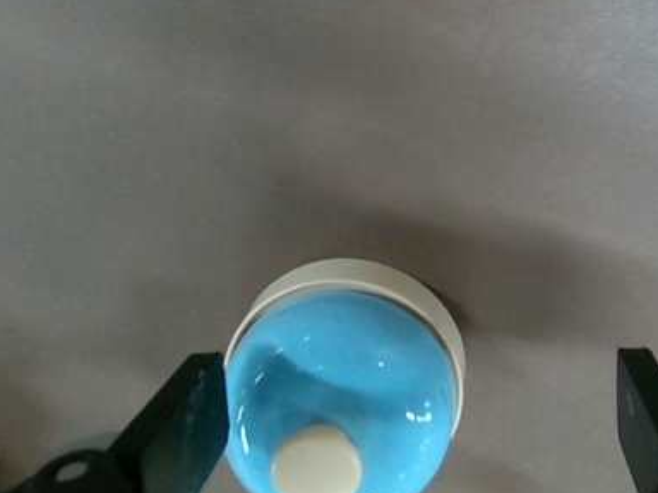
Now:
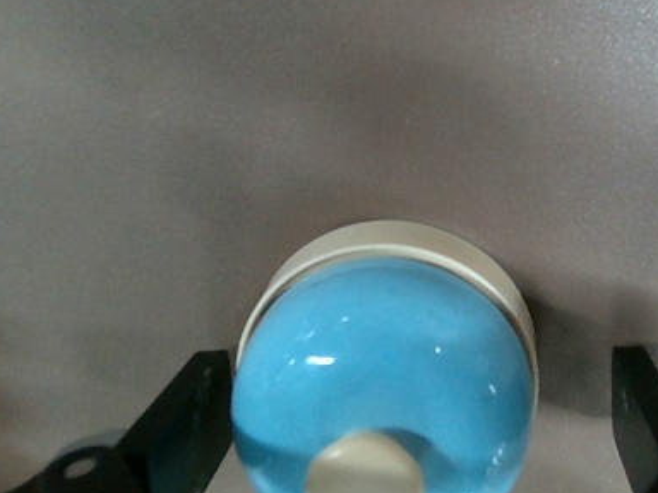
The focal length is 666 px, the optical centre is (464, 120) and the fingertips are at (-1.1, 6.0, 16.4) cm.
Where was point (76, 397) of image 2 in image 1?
[103, 391]
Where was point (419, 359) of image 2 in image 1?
[361, 370]
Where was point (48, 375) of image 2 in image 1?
[78, 374]
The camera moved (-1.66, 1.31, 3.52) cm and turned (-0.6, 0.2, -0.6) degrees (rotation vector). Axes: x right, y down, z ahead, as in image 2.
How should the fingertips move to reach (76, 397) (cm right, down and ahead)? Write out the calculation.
Match in image 1: (103, 391)
Lens distortion: too large to triangulate
Depth ≈ 15.4 cm
Right of the camera ≈ -9.1 cm
Down from the camera ≈ 6.5 cm
Offset = (right, down, depth) - fingertips = (-9.1, 6.5, 15.4) - (-1.1, 6.0, 16.4) = (-8.0, 0.5, -1.0) cm
If I closed now, would that point be between the fingertips? no
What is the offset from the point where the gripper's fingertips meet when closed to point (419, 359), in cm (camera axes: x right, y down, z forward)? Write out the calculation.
Match in image 1: (361, 370)
Lens distortion: small
Corrected for the turn = (361, 370) rotated by (0.6, -0.2, 0.6) degrees = (356, 361)
Shift in x = 356 - 419 = -63 px
Pixels from centre = 356 - 464 = -108 px
Depth = (focal length · move right - pixels from centre · move ahead) / shift = (666 · (-1.66) - (-108) · 3.52) / (-63) = (-1105.56 - (-380.16)) / (-63) = -725.4 / (-63) = 11.5 cm
Right of the camera = (x - centre x) · depth / focal length = (419 - 464) · 11.5 / 666 = -0.8 cm
Down from the camera = (y - centre y) · depth / focal length = (359 - 120) · 11.5 / 666 = 4.1 cm
Offset = (right, down, depth) - fingertips = (-0.8, 4.1, 11.5) - (-1.1, 6.0, 16.4) = (0.3, -1.9, -4.9) cm
If I closed now, would that point be between the fingertips? no
